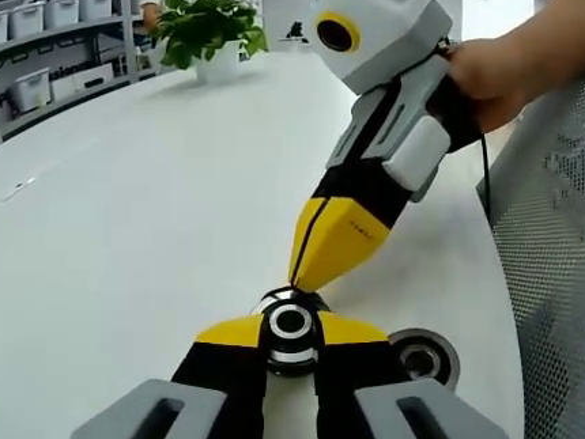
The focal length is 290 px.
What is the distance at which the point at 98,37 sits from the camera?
6.112ft

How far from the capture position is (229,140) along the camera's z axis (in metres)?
0.375

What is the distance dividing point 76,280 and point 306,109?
44.1 cm

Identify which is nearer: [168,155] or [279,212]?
[279,212]

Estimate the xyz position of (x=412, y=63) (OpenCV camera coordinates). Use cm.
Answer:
(6.4, -8.2, 12.7)

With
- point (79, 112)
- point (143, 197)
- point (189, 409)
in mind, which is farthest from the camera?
point (79, 112)

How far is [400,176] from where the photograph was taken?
115mm

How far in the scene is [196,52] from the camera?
2.243 feet

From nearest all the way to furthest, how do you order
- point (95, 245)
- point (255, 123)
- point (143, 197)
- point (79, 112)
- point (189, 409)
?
point (189, 409) < point (95, 245) < point (143, 197) < point (255, 123) < point (79, 112)

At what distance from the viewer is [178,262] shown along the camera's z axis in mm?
191

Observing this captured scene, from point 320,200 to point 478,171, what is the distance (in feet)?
0.778

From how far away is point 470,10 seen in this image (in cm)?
352.2

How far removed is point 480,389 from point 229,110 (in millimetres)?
540

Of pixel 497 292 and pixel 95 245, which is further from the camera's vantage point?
pixel 95 245

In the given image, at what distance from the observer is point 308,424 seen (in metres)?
0.104

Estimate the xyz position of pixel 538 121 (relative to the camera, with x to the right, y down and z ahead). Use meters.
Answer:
(0.230, -0.084, 0.184)

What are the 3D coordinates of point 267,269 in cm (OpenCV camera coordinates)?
(-1.6, 3.3, 18.5)

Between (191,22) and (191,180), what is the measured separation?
60.7 cm

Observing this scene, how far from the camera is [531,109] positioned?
0.193 m

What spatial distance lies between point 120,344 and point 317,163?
0.251 meters

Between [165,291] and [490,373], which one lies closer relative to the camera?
[490,373]

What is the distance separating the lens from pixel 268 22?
4654 mm

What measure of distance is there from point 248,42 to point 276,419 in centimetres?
87.3
